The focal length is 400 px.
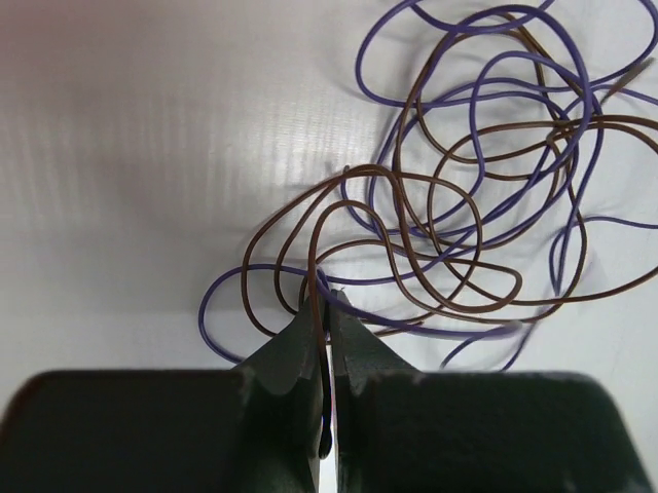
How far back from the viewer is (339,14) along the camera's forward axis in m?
0.126

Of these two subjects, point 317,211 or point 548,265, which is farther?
point 548,265

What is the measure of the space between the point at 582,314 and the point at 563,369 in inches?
1.19

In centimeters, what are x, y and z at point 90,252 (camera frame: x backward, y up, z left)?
(-12.6, 0.1, 7.0)

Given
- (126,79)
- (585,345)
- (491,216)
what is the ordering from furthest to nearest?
(585,345) > (491,216) > (126,79)

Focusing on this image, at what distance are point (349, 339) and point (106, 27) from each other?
4.24 inches

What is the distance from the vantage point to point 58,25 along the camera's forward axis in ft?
0.357

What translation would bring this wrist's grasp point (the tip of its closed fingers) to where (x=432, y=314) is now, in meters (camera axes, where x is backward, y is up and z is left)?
(-0.017, -0.007, -0.051)

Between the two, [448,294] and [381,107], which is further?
[448,294]

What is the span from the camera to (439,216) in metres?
0.155

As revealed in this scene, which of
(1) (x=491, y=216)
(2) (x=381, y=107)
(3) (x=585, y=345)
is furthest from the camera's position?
(3) (x=585, y=345)

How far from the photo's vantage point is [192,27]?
117 mm

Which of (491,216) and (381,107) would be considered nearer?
(381,107)

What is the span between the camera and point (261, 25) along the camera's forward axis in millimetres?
121

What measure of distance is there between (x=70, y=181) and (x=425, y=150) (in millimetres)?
117

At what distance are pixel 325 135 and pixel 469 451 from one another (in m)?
0.121

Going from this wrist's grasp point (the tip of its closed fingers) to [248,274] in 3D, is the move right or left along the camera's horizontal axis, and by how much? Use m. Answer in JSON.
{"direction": "left", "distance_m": 0.022}

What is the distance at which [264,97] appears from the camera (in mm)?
127

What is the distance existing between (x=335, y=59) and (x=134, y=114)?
6.5 centimetres

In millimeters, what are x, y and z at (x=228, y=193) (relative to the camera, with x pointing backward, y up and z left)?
(-132, 21, 28)

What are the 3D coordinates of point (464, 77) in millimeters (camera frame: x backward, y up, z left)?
(-142, 65, -55)

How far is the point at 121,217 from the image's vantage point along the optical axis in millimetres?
126

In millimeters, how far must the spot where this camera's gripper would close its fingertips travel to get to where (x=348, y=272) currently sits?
18

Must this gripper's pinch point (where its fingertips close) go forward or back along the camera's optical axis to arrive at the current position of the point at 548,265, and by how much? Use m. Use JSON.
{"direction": "forward", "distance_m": 0.027}

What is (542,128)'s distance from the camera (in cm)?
15.7

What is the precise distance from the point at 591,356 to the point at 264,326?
17.5cm

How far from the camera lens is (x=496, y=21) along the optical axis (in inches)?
5.46
